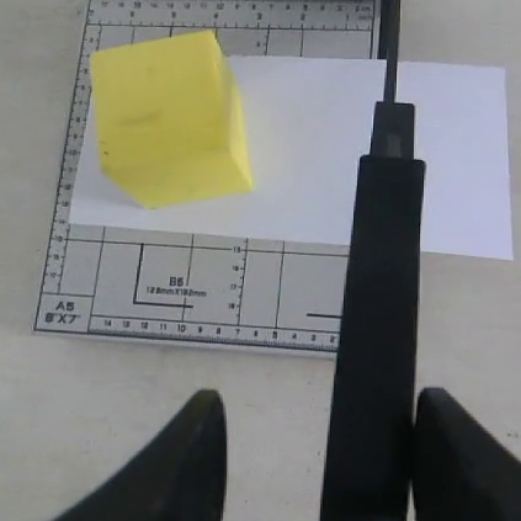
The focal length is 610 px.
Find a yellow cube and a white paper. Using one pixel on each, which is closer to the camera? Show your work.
Yellow cube: at (170, 117), depth ≈ 28.1 cm
White paper: at (447, 160), depth ≈ 33.9 cm
Depths: 28.1 < 33.9
Closer: yellow cube
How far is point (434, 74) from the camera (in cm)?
36.5
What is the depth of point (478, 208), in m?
0.327
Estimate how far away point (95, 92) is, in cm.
28.7
